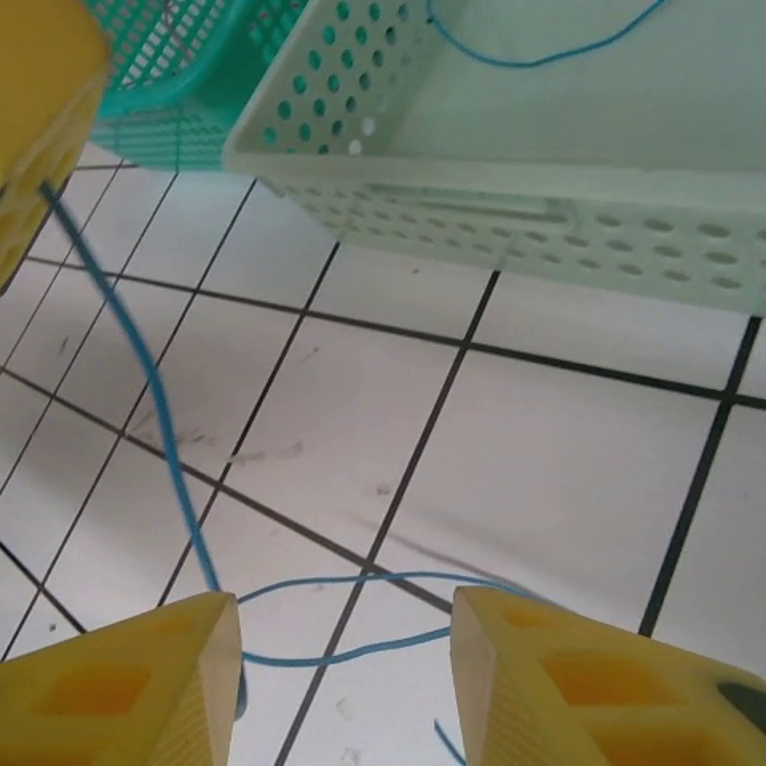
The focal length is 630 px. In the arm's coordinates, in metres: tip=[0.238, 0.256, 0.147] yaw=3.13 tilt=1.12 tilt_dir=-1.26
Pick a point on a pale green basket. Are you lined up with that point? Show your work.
Pale green basket: at (541, 225)
Spot straight below the gripper: (595, 702)
Gap right in the image: about 0.028 m, ignoring height (the point only appears left of the landing spot because of the viewpoint)
Gap up in the image: about 0.136 m
Image right, in the arm's axes = (cos(yaw), sin(yaw)) = (cos(3.13), sin(3.13)) = (-1.000, 0.012)
Image up, in the arm's axes = (-sin(yaw), cos(yaw)) = (-0.012, -1.000)
Move = gap right * image right + gap up * image up = 0.028 * (-1.000, 0.012) + 0.136 * (-0.012, -1.000) = (-0.030, -0.136) m
Goal = tip + move = (0.238, 0.256) + (-0.030, -0.136) = (0.208, 0.120) m
Distance to move = sqrt((-0.030)^2 + (-0.136)^2) = 0.139 m
Lined up (within 0.02 m)? 0.139 >= 0.02, so no
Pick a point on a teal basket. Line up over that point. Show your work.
Teal basket: at (173, 80)
Spot straight below the gripper: (595, 702)
Gap right in the image: about -0.099 m
Gap up in the image: about 0.254 m
Image right, in the arm's axes = (cos(yaw), sin(yaw)) = (cos(3.13), sin(3.13)) = (-1.000, 0.012)
Image up, in the arm's axes = (-sin(yaw), cos(yaw)) = (-0.012, -1.000)
Move = gap right * image right + gap up * image up = -0.099 * (-1.000, 0.012) + 0.254 * (-0.012, -1.000) = (0.096, -0.255) m
Goal = tip + move = (0.238, 0.256) + (0.096, -0.255) = (0.334, 0.001) m
Distance to move = sqrt(0.096^2 + (-0.255)^2) = 0.272 m
Lined up already (within 0.02 m)? 0.272 >= 0.02, so no
